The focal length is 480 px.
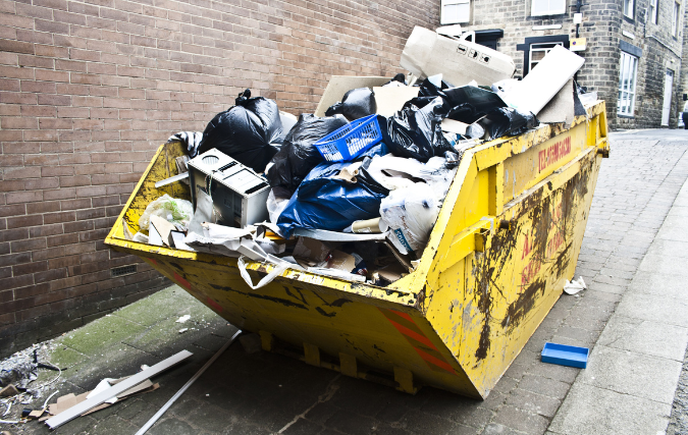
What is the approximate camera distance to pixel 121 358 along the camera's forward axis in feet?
10.9

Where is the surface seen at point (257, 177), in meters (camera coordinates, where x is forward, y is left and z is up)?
(2.55, 0.46, 0.21)

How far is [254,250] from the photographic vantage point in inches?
81.4

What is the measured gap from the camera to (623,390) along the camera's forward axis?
255 centimetres

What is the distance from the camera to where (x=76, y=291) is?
3.73 meters

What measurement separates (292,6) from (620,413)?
4.82 meters

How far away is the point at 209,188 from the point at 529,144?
1.77 m

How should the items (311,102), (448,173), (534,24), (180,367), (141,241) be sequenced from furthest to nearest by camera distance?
(534,24)
(311,102)
(180,367)
(141,241)
(448,173)

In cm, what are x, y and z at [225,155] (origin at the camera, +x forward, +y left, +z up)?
(273, 67, 35)

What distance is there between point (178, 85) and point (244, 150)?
1767mm

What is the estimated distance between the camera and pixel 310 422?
2.50 m

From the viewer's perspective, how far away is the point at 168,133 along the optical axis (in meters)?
4.24

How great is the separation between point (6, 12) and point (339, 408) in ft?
10.9

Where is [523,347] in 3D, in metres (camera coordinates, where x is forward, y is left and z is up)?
(3.10, -1.16, -0.84)

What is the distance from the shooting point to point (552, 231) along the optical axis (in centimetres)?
328

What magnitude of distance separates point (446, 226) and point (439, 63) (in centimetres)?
238

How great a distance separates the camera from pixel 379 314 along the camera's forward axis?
1.89m

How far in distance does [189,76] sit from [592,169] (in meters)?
3.70

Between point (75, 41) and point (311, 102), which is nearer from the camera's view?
point (75, 41)

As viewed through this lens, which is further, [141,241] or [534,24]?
[534,24]

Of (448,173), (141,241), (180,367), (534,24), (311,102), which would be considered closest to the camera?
(448,173)

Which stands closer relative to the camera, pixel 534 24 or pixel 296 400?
pixel 296 400

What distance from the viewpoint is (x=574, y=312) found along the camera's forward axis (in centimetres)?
359
